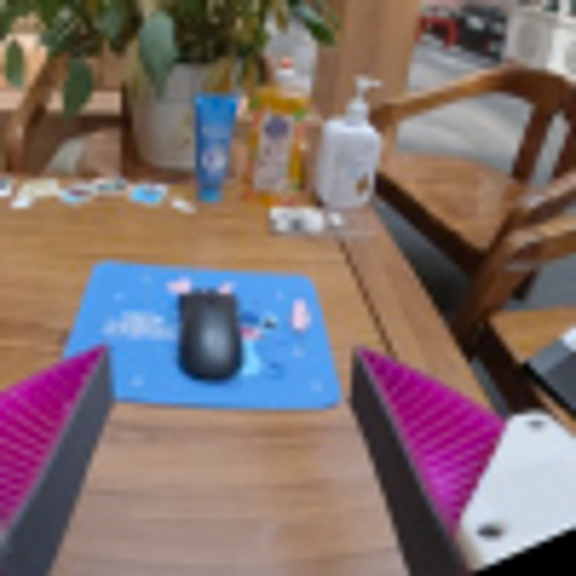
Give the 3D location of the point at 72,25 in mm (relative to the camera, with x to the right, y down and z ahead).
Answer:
(-507, -601, 990)

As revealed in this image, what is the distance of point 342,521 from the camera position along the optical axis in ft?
1.175

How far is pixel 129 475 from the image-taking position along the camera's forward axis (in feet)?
1.186

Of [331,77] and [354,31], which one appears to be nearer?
[354,31]

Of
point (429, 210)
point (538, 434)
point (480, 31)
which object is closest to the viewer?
point (538, 434)

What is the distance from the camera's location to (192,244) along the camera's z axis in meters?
0.634

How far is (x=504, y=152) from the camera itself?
2868 millimetres

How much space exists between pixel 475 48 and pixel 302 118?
629.7 centimetres

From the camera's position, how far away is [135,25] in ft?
2.996

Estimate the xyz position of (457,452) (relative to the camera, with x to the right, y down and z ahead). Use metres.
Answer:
(0.041, 0.041, 0.111)

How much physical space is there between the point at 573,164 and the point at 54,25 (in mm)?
1501

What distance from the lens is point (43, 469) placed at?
0.095m

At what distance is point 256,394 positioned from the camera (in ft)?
1.480

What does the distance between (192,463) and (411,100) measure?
133.8cm

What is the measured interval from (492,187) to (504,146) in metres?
1.894

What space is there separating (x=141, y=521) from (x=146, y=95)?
0.961 m

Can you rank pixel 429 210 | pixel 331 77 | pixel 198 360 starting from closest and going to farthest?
1. pixel 198 360
2. pixel 429 210
3. pixel 331 77

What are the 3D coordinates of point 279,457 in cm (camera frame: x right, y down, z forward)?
(-0.4, 14.2, 40.1)

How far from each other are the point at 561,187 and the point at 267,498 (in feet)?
3.130

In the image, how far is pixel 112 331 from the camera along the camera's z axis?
1.579ft

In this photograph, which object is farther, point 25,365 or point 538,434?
point 25,365

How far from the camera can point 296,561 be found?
325 millimetres

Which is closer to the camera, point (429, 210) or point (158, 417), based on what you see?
point (158, 417)
